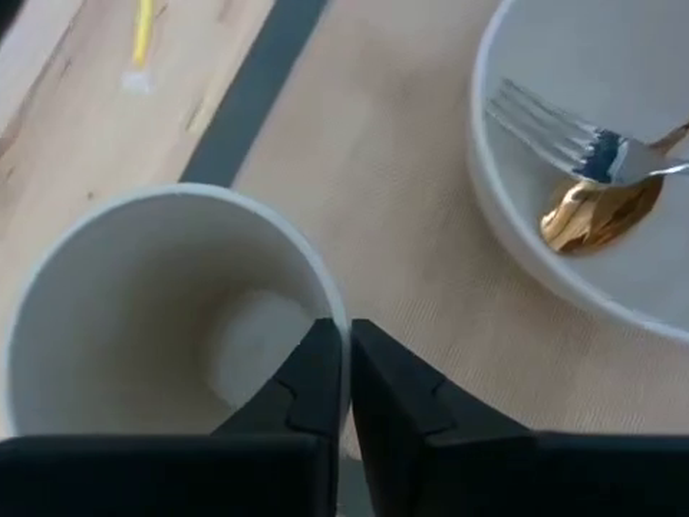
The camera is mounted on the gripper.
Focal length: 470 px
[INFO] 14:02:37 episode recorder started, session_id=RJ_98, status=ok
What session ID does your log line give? RJ_98
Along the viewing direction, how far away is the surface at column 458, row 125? 24 cm
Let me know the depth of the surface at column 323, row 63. 24 cm
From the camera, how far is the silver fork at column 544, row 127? 21 cm
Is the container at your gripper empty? Yes, it looks empty.
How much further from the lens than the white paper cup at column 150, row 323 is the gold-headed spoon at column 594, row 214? 6 cm
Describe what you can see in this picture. My dark gripper is at the rim of a white cup, beside a white bowl holding a silver fork and a gold spoon, on a beige cloth with a dark stripe over a wooden surface.
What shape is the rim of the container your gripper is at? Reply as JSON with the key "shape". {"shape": "round"}
